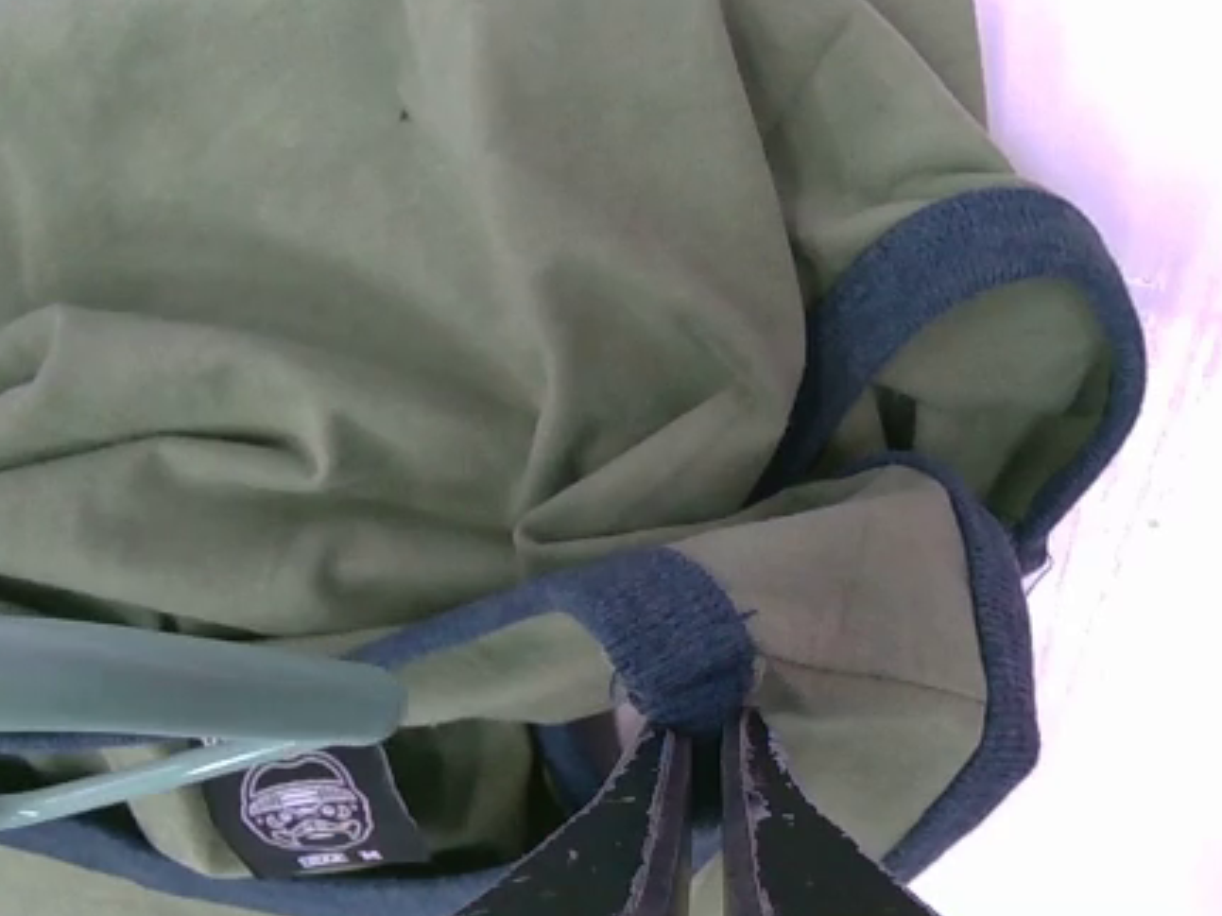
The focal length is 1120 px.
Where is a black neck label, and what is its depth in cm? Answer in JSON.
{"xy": [318, 809], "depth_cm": 21.6}
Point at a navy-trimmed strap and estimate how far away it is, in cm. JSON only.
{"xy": [973, 242], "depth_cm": 17.4}
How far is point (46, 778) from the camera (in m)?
0.211
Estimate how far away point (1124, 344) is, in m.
0.189
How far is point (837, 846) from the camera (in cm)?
9.6
